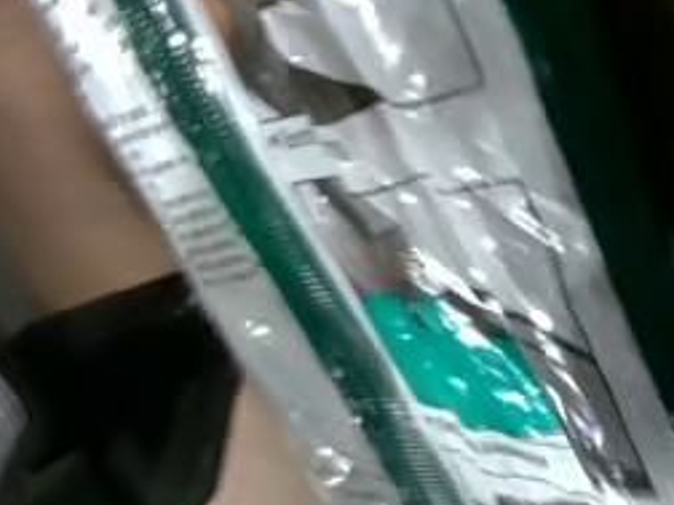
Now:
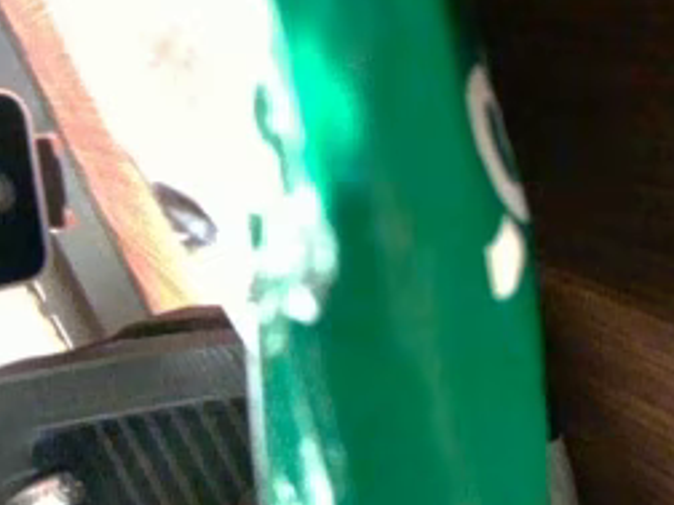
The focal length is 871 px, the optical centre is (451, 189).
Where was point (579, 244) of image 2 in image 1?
hidden
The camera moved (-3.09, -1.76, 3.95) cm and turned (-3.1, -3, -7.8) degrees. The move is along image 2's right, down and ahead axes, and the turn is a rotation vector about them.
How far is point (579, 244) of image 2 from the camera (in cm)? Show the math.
Same point in image 1: hidden, so can't triangulate
Depth ≈ 10.9 cm
